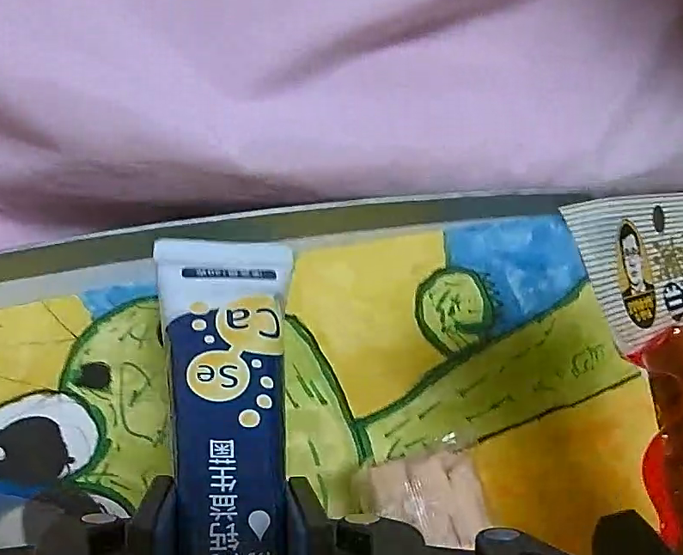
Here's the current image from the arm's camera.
In the real scene, the point at (483, 506) and the point at (393, 298) are separated by 111 millimeters, point to point.
Straight-line distance, the point at (581, 477) to the point at (190, 129): 203 millimeters.
The point at (190, 129) is at a depth of 252 millimeters.
The range from the camera to the point at (563, 356) is 257 millimeters.
As the crow flies, the point at (563, 356) to the point at (186, 516) is 180 millimeters.
In camera coordinates, the point at (650, 113) has a depth of 308 millimeters.
From where the picture was taken, the point at (186, 516) is about 133 millimeters away.
The distance from the camera to the point at (393, 298) is 269 millimeters.
